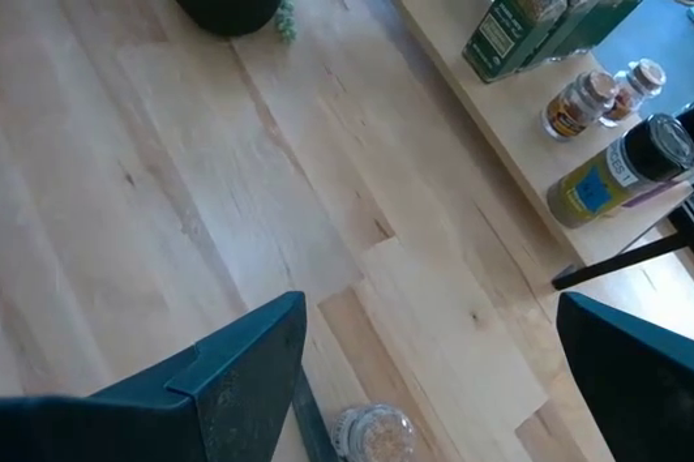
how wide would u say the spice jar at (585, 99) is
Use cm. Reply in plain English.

Roughly 4.0 cm.

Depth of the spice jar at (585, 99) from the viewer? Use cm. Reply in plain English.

That's 36.0 cm.

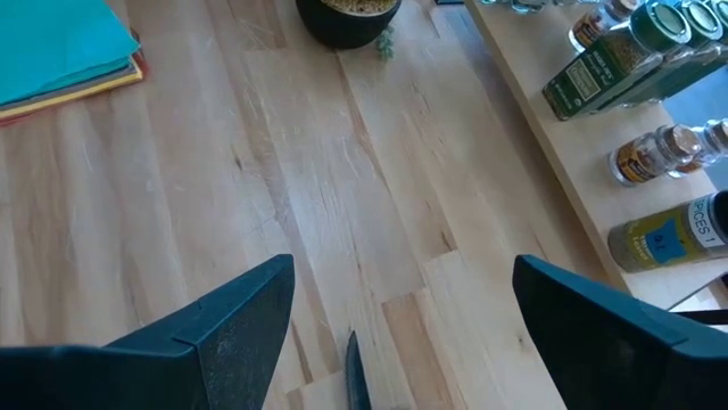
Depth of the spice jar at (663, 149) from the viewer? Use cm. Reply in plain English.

That's 32.0 cm.

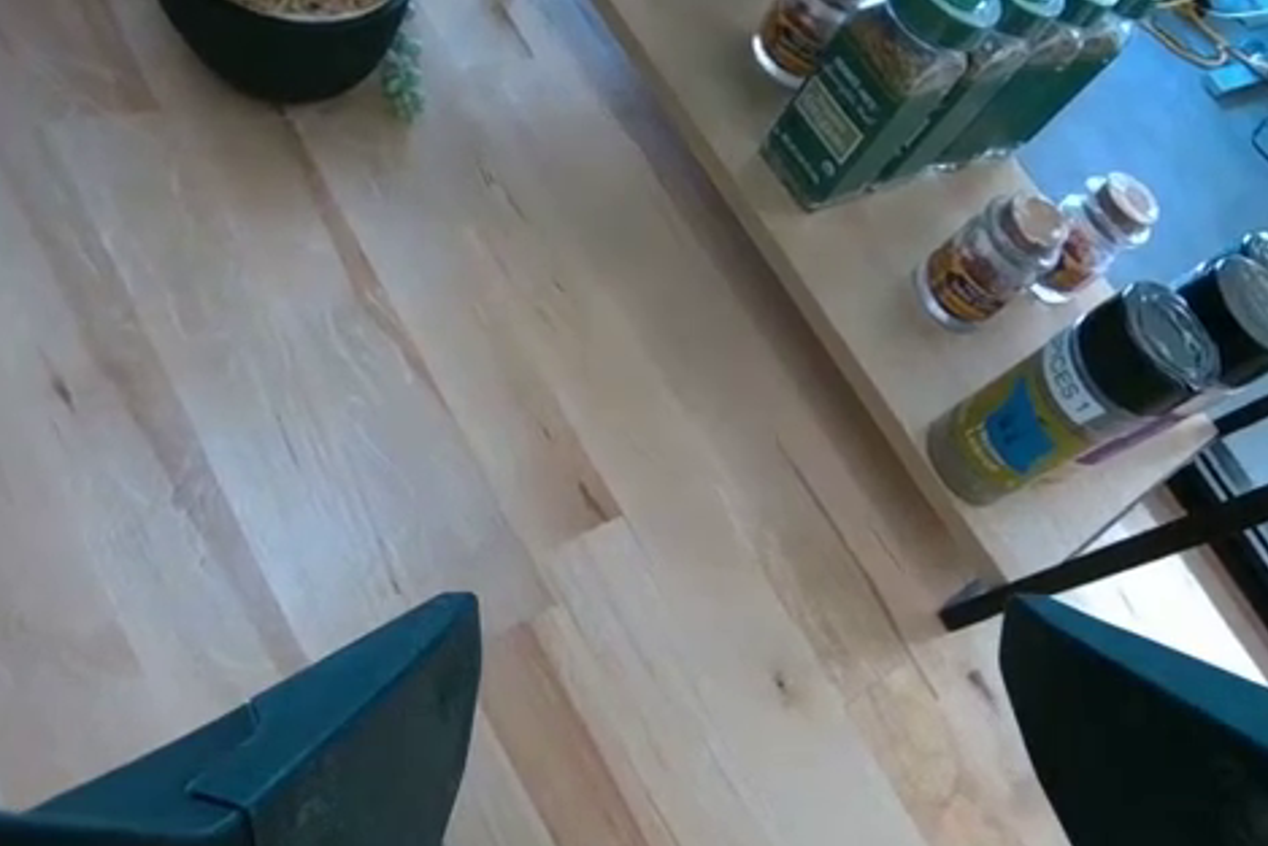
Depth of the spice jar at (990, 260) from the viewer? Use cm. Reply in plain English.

That's 38.1 cm.

